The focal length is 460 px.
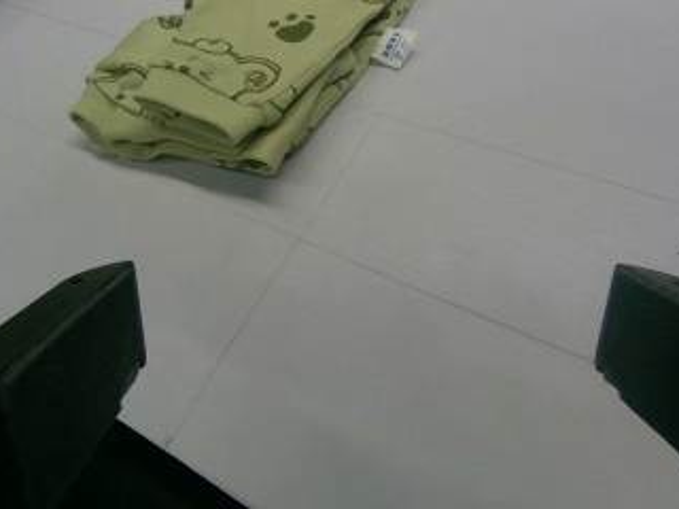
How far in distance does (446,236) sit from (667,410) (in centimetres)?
14.5

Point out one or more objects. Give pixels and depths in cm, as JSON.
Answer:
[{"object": "small white label", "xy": [393, 45], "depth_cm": 28.1}]

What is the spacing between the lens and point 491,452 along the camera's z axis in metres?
0.17

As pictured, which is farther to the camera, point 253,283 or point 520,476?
point 253,283

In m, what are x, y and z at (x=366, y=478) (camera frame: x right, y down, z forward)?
(0.010, 0.083, 0.171)

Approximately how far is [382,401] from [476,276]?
7.0 centimetres

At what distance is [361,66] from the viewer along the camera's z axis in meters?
0.28

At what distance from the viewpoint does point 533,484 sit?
16.6 cm

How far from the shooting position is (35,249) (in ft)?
0.78

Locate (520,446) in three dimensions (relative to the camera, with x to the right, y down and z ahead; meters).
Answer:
(0.067, 0.071, 0.172)

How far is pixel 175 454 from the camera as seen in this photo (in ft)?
0.59

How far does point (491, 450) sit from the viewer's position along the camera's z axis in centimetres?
17.2

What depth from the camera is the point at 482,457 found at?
6.75 inches

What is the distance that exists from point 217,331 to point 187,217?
0.07 m

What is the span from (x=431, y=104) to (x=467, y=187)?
0.201 feet

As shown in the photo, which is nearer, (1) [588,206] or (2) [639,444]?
(2) [639,444]

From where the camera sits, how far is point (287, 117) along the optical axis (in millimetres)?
229

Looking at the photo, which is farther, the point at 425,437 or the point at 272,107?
the point at 272,107
